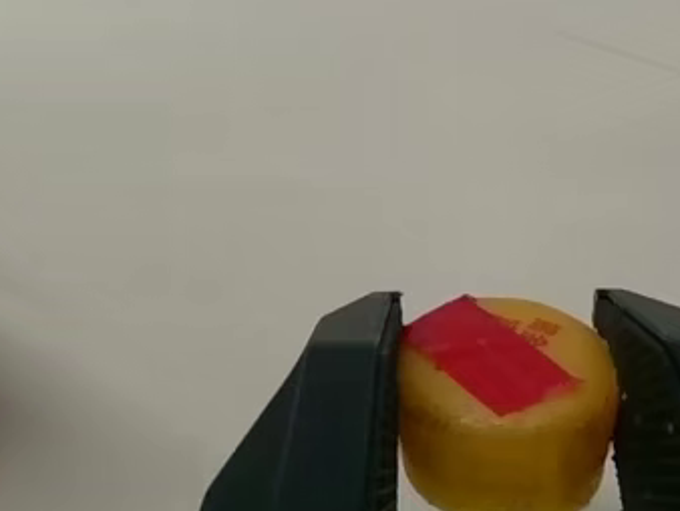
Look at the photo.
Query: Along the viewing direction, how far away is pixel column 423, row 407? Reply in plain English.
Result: In this image, the depth of pixel column 423, row 407 is roughly 8.2 centimetres.
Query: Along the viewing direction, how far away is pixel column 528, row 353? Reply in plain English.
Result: In this image, the depth of pixel column 528, row 353 is roughly 8.6 centimetres.
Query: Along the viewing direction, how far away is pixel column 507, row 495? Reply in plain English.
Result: In this image, the depth of pixel column 507, row 495 is roughly 8.0 centimetres.
